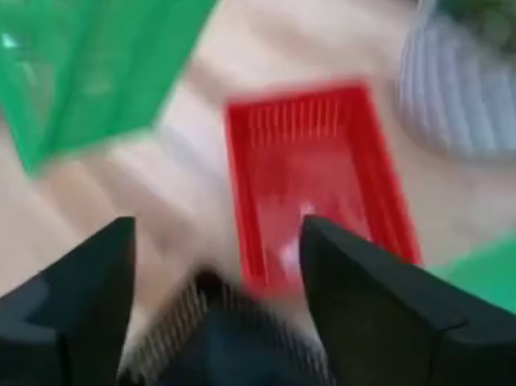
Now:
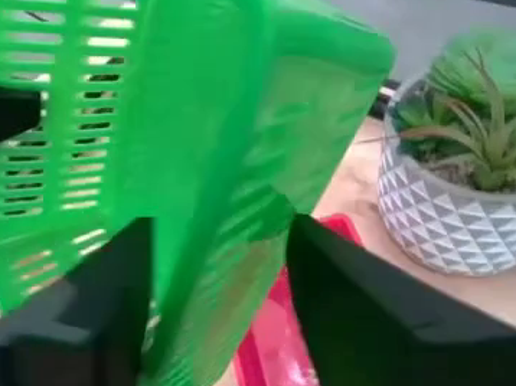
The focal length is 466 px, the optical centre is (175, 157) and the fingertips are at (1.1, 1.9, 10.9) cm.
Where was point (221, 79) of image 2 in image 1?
out of view
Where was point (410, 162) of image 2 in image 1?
[445, 22]
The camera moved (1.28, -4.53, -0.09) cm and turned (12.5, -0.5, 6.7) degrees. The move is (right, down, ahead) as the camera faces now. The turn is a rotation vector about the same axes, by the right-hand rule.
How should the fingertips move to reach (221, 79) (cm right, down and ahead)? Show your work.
Match in image 1: out of view, so can't triangulate
Depth by eye: about 15.2 cm
Right of the camera = (x - centre x) * depth / focal length = (221 - 175) * 15.2 / 466 = 1.5 cm
Down from the camera = (y - centre y) * depth / focal length = (79 - 157) * 15.2 / 466 = -2.5 cm
Offset = (right, down, depth) - fingertips = (1.5, -2.5, 15.2) - (1.1, 1.9, 10.9) = (0.4, -4.4, 4.3) cm
Between the fingers? no
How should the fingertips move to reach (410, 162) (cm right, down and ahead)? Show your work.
Match in image 1: (445, 22)
Lens distortion: small
Without the rotation = (445, 22) rotated by (-12.5, 0.5, -6.7) degrees = (427, 97)
Parallax in y = 97 - 162 = -65 px
Pixels from centre = 97 - 157 = -60 px
Depth = (focal length * move down - pixels from centre * move ahead) / parallax = (466 * (-4.53) - (-60) * (-0.09)) / (-65) = (-2110.98 - 5.4) / (-65) = -2116.38 / (-65) = 32.6 cm
Right of the camera = (x - centre x) * depth / focal length = (410 - 175) * 32.6 / 466 = 16.4 cm
Down from the camera = (y - centre y) * depth / focal length = (162 - 157) * 32.6 / 466 = 0.3 cm
Offset = (right, down, depth) - fingertips = (16.4, 0.3, 32.6) - (1.1, 1.9, 10.9) = (15.3, -1.6, 21.7) cm
Between the fingers? no
